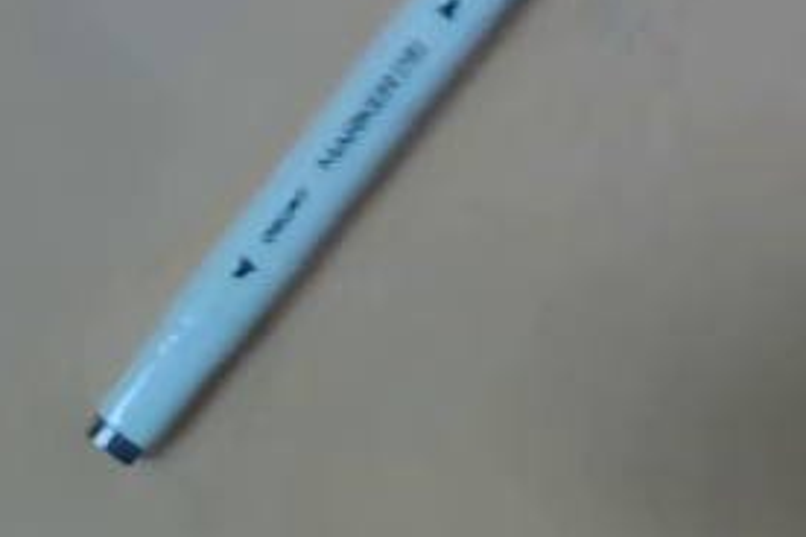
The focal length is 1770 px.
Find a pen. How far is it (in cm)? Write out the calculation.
Location: (360, 129)
Edge pixels: (327, 102), (395, 157)
Size in the image = √((395 − 327)² + (157 − 102)²) = 87 px
Real size ≈ 1.6 cm
Distance from the camera = focal length × real size / size in the image = 1770 × 1.6 / 87 = 32.6 cm
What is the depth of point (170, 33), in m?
0.35
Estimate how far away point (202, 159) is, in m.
0.35
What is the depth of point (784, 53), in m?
0.33
